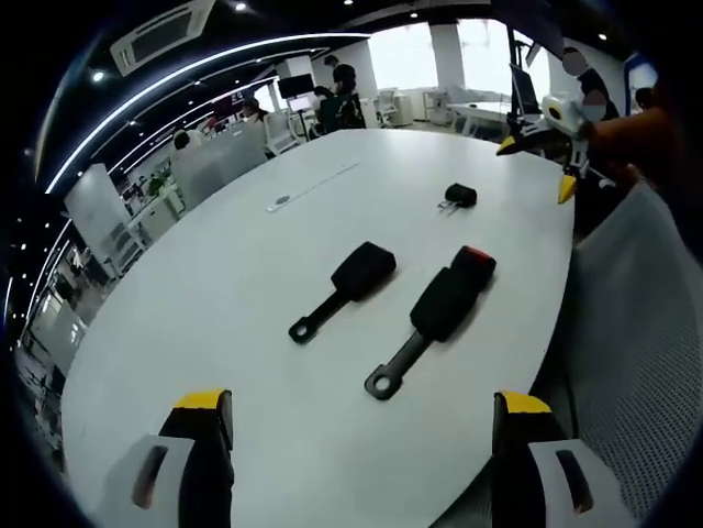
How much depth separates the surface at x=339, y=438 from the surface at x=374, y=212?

~9.0 inches

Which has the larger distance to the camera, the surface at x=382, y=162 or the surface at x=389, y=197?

the surface at x=382, y=162

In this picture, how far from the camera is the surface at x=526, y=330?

~8.3 inches

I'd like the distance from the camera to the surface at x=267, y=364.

~9.8 inches

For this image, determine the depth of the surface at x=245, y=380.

~9.4 inches

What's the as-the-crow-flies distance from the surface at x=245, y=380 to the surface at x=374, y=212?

~13.4 inches

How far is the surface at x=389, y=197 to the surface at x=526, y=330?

~13.7 inches

